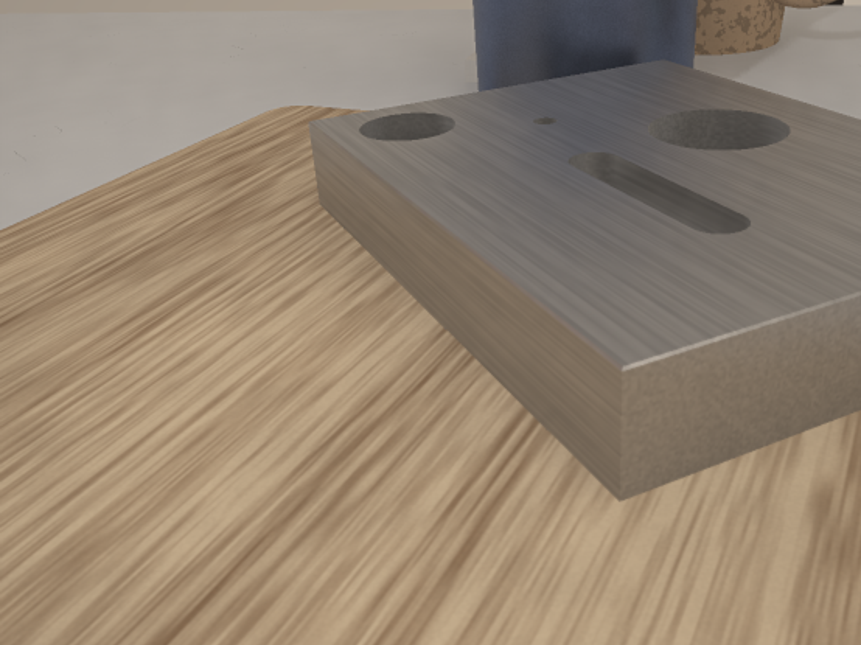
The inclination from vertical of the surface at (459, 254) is 1 degree.
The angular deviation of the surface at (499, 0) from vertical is 1 degree.
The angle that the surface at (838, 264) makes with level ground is 0 degrees.
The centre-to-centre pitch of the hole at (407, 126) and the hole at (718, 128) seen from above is 87 millimetres.
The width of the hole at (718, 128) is 38 millimetres.
